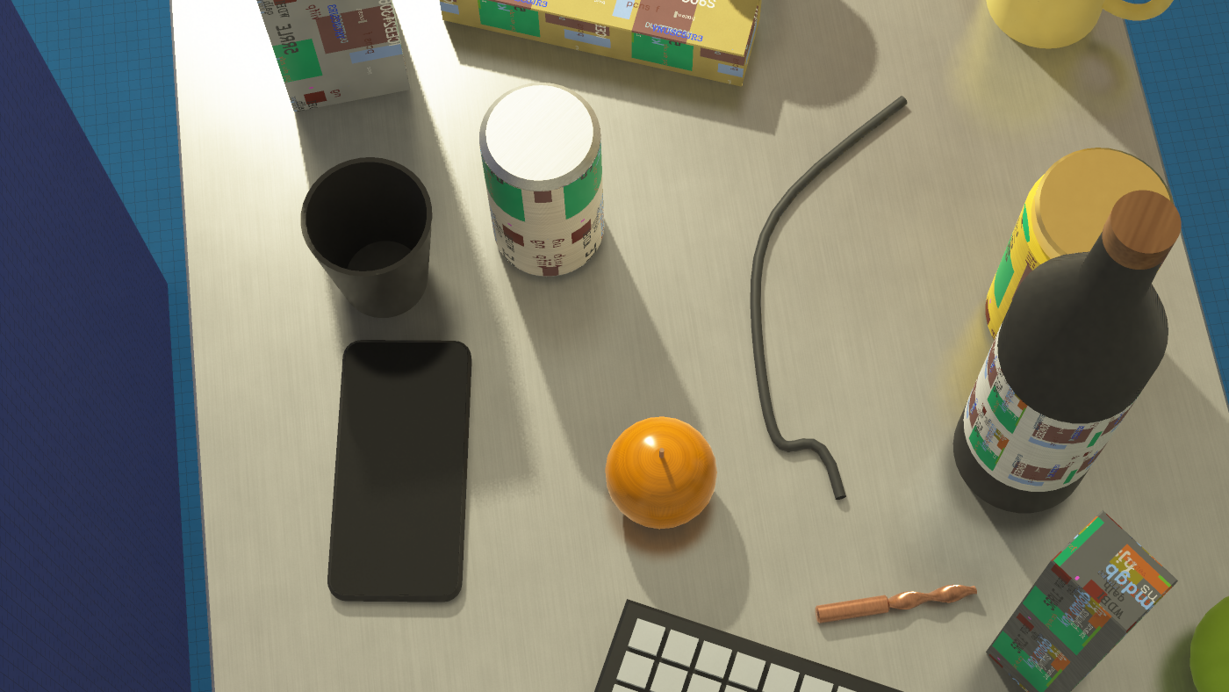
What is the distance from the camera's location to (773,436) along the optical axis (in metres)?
1.122

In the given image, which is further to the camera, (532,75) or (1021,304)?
(532,75)

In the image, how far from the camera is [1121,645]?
3.547 ft

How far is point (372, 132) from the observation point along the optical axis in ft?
3.952

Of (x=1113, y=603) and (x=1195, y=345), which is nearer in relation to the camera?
(x=1113, y=603)

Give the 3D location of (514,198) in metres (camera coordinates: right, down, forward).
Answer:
(-0.054, -0.080, 1.072)

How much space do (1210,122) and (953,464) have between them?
1.054m

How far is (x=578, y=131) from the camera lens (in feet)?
3.496

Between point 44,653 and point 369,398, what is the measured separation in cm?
37.0

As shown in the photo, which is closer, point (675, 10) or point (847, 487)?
point (847, 487)

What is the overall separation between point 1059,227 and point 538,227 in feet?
0.933

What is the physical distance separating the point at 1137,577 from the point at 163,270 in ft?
4.270

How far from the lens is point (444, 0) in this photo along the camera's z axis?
120.9 cm

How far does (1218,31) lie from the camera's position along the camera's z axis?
6.821 feet

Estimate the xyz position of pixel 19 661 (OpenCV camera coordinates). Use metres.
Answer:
(-0.386, 0.205, 1.279)

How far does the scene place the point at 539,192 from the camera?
1059 mm

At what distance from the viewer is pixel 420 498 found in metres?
1.108
